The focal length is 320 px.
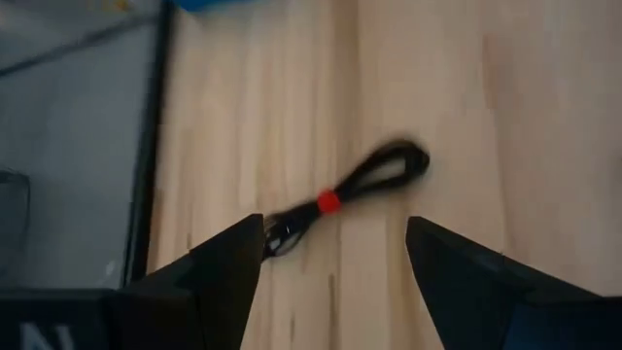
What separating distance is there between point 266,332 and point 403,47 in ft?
0.987

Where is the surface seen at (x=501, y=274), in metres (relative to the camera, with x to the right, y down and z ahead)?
(0.040, 0.020, 0.066)

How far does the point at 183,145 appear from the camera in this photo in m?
0.388

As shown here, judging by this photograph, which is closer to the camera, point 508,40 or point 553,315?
point 553,315

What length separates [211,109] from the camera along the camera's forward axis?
37.8cm

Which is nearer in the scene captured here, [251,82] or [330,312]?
[330,312]

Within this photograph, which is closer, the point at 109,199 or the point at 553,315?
the point at 553,315

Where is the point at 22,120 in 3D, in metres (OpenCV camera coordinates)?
(-0.509, -0.102, 0.546)

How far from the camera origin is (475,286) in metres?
0.071

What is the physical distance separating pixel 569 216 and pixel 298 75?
266mm

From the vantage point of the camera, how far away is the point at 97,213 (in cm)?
42.4

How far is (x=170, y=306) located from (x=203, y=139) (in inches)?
13.80

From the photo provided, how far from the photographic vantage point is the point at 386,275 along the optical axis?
26.7 cm

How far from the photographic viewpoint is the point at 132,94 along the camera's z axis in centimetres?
43.5

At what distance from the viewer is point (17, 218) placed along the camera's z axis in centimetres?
50.2

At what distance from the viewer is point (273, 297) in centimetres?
30.7

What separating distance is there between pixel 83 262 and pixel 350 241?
373 mm

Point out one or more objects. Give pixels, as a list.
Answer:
- red-banded cable (347, 191)
